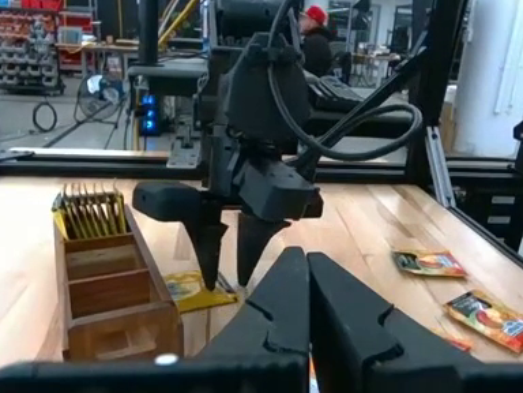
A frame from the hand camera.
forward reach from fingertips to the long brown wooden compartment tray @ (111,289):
22.7 centimeters.
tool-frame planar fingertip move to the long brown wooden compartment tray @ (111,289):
14.7 centimeters to the left, 15.1 centimeters down.
